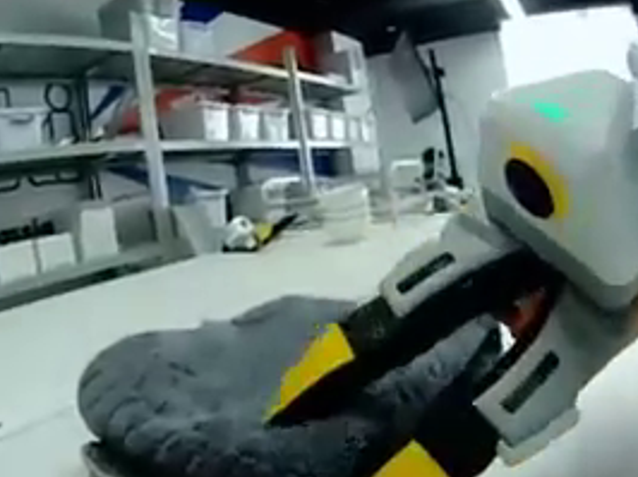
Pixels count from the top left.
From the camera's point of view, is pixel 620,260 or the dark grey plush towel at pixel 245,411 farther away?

dark grey plush towel at pixel 245,411

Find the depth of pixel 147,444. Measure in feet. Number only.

0.7

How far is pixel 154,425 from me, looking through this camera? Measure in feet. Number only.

0.7

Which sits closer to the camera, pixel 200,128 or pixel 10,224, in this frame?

pixel 10,224

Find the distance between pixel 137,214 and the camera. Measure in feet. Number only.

9.1

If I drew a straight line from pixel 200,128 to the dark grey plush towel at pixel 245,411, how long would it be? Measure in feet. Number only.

9.7

